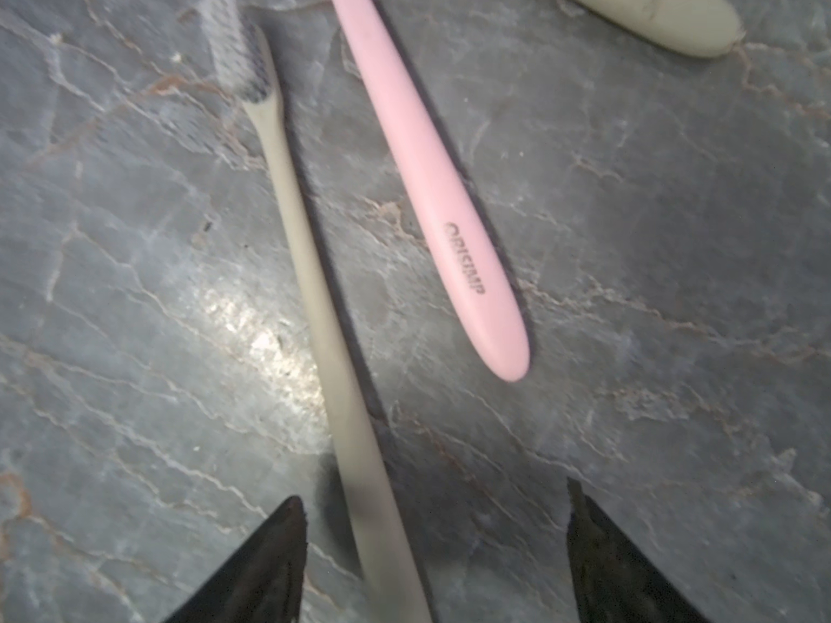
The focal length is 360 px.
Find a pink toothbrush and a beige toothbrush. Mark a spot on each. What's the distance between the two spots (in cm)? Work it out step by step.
Pink toothbrush: pixel (431, 183), depth ≈ 9.1 cm
Beige toothbrush: pixel (307, 290), depth ≈ 9.9 cm
Gap in the image plane ≈ 4.2 cm
Depth gap = 9.9 - 9.1 = 0.8 cm
Distance = sqrt(gap in the image plane^2 + depth gap^2) = sqrt(4.2^2 + 0.8^2) = 4.3 cm
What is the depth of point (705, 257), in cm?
9.8
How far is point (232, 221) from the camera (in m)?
0.101
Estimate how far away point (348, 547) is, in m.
0.106
